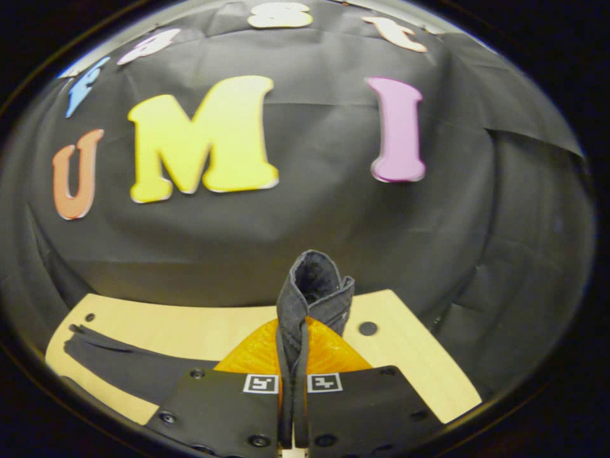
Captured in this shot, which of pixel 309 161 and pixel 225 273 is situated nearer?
pixel 309 161

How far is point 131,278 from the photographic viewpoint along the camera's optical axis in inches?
16.11

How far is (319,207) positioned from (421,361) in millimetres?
452

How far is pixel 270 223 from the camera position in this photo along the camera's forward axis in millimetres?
413

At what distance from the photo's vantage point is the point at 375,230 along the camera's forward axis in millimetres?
484

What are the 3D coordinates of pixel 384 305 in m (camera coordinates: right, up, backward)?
(0.229, -0.242, -0.514)

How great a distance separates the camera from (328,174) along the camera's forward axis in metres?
0.402

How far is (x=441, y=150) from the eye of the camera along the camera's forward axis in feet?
1.444

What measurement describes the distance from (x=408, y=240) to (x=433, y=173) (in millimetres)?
223

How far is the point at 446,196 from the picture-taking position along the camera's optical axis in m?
0.494

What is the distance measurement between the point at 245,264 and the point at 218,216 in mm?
139

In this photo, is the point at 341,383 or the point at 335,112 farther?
the point at 335,112

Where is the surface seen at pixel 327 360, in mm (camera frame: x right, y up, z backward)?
(12, -71, -78)

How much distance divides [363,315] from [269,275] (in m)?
0.275

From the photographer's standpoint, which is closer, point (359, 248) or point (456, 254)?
point (359, 248)

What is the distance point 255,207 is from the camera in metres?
0.399

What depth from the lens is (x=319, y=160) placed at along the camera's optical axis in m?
0.391
